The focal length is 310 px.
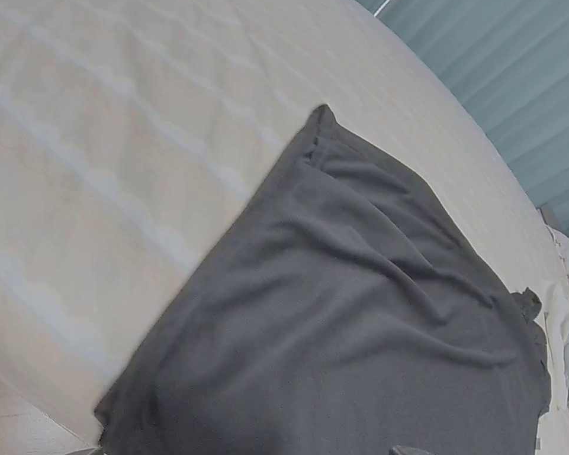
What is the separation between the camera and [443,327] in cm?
29.6

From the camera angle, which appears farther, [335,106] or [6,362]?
[335,106]

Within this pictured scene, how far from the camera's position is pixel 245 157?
25.9 cm

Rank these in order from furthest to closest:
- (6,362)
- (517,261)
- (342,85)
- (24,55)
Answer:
(517,261) → (342,85) → (24,55) → (6,362)

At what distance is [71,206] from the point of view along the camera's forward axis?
0.158m

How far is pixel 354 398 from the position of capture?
19.2cm

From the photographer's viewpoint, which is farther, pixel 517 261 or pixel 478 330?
pixel 517 261

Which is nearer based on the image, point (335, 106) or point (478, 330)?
point (478, 330)

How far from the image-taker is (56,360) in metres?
0.122

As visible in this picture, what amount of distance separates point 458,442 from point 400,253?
0.650 feet

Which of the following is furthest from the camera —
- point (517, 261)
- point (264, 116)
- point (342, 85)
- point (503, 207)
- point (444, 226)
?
point (503, 207)

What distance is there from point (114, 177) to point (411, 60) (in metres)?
1.131

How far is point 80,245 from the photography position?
0.149 m

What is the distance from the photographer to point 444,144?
657mm

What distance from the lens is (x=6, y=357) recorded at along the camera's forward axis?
120 mm

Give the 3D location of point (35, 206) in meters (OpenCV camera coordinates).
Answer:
(-0.140, -0.019, 0.145)

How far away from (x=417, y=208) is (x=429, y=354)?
18.0cm

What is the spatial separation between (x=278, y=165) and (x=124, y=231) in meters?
0.148

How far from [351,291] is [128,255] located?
16.7 cm

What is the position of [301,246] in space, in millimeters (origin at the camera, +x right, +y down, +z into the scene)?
(13, 14, 234)

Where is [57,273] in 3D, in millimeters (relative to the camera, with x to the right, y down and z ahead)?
(-120, 19, 136)

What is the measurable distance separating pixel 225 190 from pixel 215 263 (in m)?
0.063

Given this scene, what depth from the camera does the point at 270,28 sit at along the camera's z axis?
0.453m
